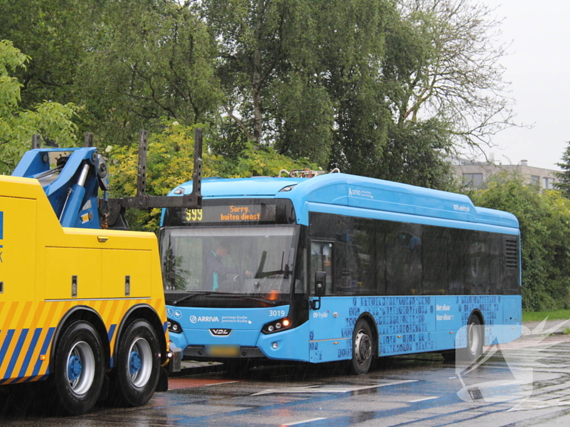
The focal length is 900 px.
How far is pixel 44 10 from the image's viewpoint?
33.6 meters

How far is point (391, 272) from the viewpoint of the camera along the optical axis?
15.9 m

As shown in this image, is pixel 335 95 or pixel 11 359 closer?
pixel 11 359

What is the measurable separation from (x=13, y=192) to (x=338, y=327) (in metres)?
6.97

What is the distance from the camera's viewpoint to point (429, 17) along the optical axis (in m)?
37.8

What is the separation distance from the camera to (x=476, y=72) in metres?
41.0

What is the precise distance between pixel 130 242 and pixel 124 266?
316 millimetres

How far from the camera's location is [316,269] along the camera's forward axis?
544 inches

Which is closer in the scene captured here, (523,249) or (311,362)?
(311,362)

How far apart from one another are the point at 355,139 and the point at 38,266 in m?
26.7

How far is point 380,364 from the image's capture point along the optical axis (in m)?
17.7

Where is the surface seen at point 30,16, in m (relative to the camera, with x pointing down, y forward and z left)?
(-7.23, 32.78, 9.32)

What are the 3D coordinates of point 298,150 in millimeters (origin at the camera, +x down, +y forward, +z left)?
(-2126, 30129, -463)

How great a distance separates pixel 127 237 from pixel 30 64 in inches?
997

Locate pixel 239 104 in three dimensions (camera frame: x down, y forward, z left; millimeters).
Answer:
(-3912, 32176, 1642)

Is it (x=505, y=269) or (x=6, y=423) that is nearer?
(x=6, y=423)

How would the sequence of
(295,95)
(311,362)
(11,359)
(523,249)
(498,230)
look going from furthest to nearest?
1. (523,249)
2. (295,95)
3. (498,230)
4. (311,362)
5. (11,359)

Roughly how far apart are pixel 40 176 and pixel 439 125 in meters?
29.2

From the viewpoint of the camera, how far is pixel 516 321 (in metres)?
20.9

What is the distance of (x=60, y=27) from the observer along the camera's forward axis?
33658 millimetres

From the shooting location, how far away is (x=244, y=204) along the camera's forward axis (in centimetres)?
1380

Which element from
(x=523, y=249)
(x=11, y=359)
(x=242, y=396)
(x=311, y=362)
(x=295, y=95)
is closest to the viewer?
(x=11, y=359)

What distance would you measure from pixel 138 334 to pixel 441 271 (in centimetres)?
853
